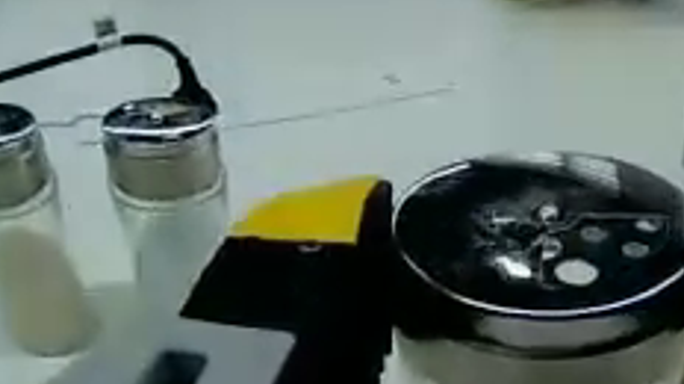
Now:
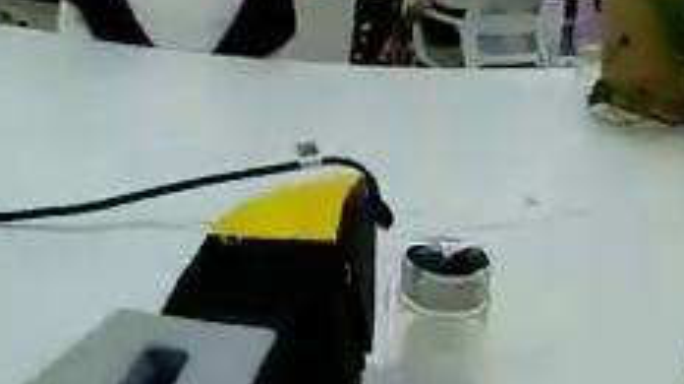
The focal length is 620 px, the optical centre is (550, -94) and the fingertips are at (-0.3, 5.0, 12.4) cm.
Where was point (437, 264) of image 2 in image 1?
[143, 125]
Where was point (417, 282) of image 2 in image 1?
[119, 159]
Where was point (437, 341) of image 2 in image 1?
[162, 240]
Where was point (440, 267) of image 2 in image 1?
[146, 129]
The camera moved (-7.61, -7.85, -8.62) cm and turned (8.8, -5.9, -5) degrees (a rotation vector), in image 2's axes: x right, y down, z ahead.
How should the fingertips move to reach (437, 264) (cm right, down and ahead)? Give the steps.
In image 1: (143, 125)
Lens distortion: too large to triangulate
Estimated depth ~ 25.6 cm
Right of the camera ~ -5.3 cm
Down from the camera ~ 16.9 cm
From the fingertips = (right, down, depth) - fingertips = (-5.3, 16.9, 25.6) - (-0.3, 5.0, 12.4) = (-5.0, 11.9, 13.2) cm
If I closed now, would that point be between the fingertips? no
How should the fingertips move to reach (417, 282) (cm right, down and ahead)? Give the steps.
In image 1: (119, 159)
Lens distortion: too large to triangulate
Estimated depth ~ 24.7 cm
Right of the camera ~ -6.2 cm
Down from the camera ~ 17.5 cm
From the fingertips = (right, down, depth) - fingertips = (-6.2, 17.5, 24.7) - (-0.3, 5.0, 12.4) = (-5.9, 12.5, 12.3) cm
If I closed now, would that point be between the fingertips? no
